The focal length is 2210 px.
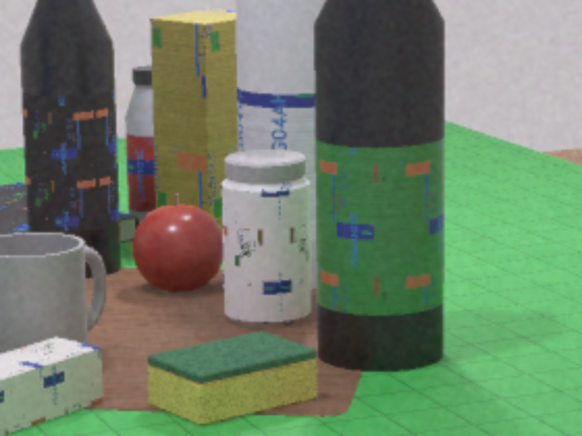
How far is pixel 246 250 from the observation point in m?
1.613

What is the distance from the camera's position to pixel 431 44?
1.479m

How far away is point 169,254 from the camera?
67.01 inches

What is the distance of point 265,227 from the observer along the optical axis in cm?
160.6

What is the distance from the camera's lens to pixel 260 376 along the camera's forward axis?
1.418 meters

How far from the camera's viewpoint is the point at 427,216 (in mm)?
1501

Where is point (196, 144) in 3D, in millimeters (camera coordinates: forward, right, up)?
(1849, -79, 62)

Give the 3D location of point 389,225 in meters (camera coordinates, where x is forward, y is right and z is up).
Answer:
(1.490, 0.066, -0.005)

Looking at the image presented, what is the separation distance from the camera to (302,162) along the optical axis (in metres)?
1.616

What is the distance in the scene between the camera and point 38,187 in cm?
177.5

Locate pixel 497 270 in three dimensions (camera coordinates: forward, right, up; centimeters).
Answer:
(179.1, 16.6, -4.3)

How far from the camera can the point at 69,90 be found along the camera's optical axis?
174.9 centimetres
